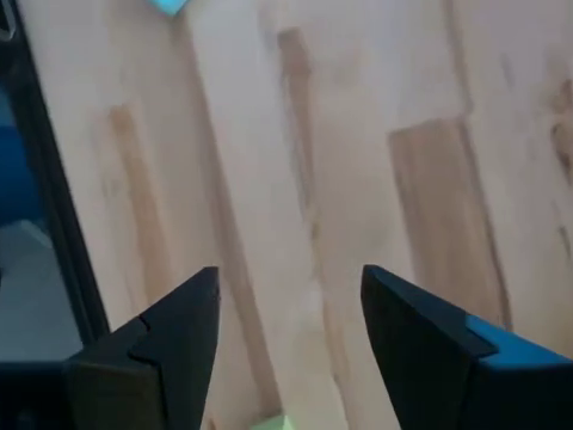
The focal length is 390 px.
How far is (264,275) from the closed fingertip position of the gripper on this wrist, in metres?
0.114

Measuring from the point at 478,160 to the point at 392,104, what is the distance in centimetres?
5.2

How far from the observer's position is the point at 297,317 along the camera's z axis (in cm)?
22.3

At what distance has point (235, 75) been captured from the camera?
0.678 ft

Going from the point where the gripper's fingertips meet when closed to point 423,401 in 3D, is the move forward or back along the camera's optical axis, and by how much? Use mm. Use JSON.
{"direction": "back", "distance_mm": 34}

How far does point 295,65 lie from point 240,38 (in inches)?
1.28

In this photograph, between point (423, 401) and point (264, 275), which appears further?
point (264, 275)

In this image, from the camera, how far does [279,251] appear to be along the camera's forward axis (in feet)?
0.716

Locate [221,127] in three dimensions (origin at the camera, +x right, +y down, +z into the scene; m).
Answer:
(-0.036, -0.048, 0.211)

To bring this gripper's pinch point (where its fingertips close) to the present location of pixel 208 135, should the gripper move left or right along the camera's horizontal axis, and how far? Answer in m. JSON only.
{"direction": "left", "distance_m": 0.046}

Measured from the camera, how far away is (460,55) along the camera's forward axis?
0.196 metres

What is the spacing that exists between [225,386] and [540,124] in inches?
8.76

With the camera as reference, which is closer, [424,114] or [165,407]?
[165,407]

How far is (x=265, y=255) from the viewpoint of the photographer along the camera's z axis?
0.720 ft

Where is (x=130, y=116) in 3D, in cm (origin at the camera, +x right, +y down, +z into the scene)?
(-8.9, -5.6, 21.5)

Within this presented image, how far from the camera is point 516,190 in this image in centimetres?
20.3

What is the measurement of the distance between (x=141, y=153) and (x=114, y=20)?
0.074 m

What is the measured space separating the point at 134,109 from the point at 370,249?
15.3 centimetres

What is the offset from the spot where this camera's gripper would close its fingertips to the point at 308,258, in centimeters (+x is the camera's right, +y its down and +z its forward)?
(0.9, 0.6, 10.8)

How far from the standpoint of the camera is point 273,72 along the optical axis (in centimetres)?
20.5

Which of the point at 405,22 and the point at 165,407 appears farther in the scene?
the point at 405,22

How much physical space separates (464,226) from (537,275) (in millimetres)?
45

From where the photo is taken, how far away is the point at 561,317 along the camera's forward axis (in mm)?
210

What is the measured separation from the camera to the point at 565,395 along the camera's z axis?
45mm

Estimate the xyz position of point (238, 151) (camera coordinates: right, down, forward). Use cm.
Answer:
(-2.7, -3.5, 21.2)
